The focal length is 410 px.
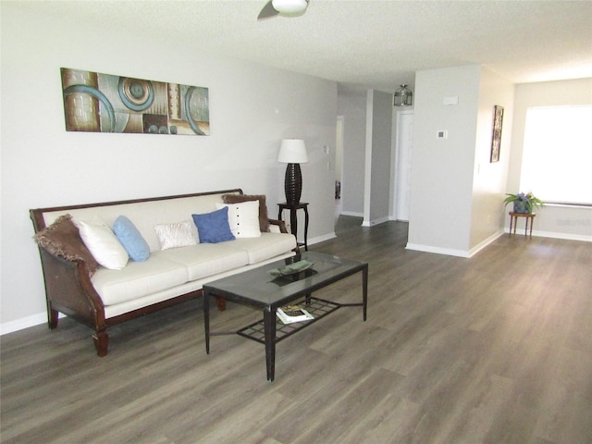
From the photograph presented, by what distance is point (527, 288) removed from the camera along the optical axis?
4.18m

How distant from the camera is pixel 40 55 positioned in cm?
311

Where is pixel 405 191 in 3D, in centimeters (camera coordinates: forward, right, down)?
(802, 214, -59)

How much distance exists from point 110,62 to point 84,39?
0.25m

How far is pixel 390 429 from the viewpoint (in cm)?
205

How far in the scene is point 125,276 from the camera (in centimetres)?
293

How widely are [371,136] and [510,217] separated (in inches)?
107

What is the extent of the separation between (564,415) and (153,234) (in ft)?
10.6

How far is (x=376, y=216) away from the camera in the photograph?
7.73 m

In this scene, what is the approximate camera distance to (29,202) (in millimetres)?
3158

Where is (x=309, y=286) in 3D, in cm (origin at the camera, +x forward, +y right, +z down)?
(276, 9, 43)

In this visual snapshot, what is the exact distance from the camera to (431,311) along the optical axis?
3562 millimetres

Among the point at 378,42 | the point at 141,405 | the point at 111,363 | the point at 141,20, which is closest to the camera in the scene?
the point at 141,405

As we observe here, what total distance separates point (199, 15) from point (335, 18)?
41.1 inches

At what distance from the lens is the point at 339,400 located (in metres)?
2.29

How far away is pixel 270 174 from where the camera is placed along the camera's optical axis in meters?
5.25

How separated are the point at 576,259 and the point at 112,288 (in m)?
5.46

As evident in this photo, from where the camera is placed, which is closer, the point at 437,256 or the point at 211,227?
the point at 211,227

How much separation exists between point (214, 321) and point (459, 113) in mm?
3929

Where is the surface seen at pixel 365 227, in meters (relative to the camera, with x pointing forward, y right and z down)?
(7.39, 1.26, 0.09)

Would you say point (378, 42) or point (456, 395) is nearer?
point (456, 395)

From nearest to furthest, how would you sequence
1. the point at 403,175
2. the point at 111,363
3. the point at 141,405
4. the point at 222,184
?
the point at 141,405 < the point at 111,363 < the point at 222,184 < the point at 403,175

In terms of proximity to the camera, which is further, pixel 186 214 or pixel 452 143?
pixel 452 143
